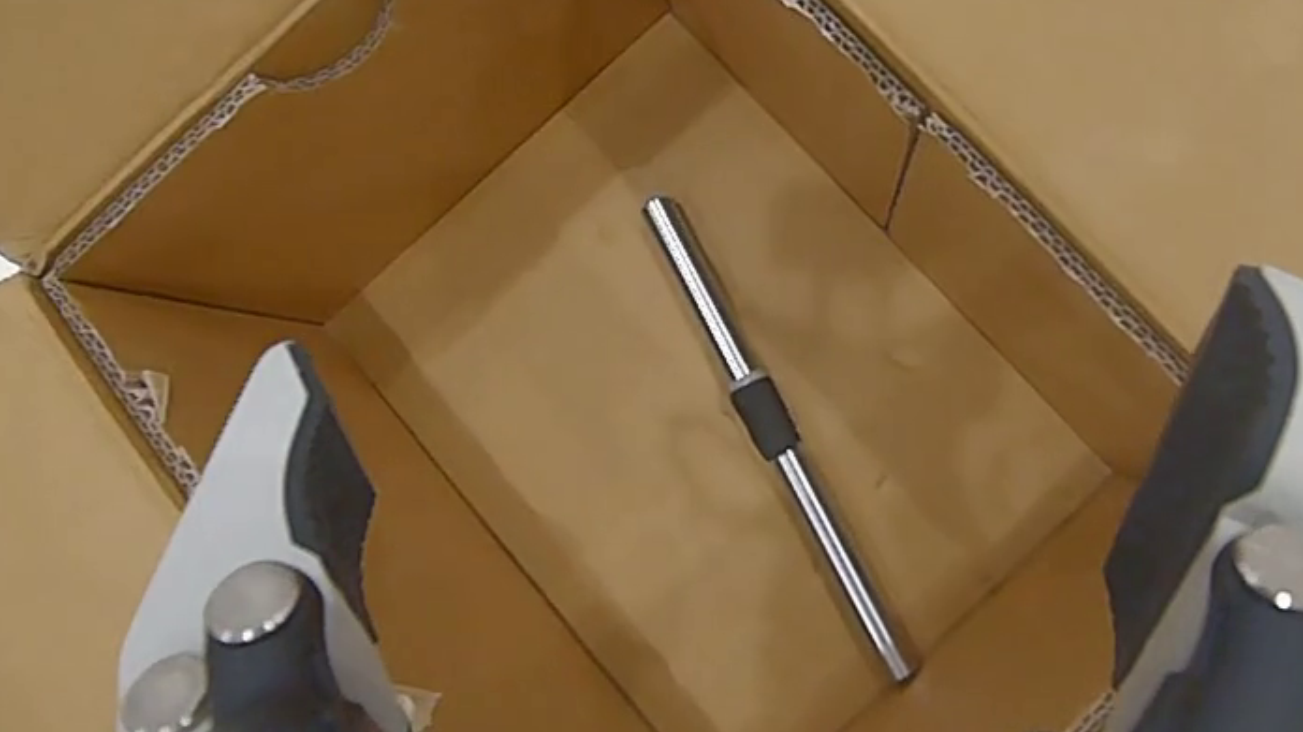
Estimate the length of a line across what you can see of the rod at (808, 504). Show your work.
True span ≈ 21.9 cm
Opposite edges: (655, 197), (897, 681)
Span in the image = √((897 − 655)² + (681 − 197)²) = 541 px
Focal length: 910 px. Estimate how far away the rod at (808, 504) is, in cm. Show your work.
Distance = focal length × true span / span in the image = 910 × 21.9 / 541 = 36.8 cm
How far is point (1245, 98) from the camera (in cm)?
20.9
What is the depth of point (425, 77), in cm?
32.5
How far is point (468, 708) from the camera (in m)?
0.280
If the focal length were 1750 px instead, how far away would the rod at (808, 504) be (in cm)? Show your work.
Distance = focal length × true span / span in the image = 1750 × 21.9 / 541 = 70.8 cm
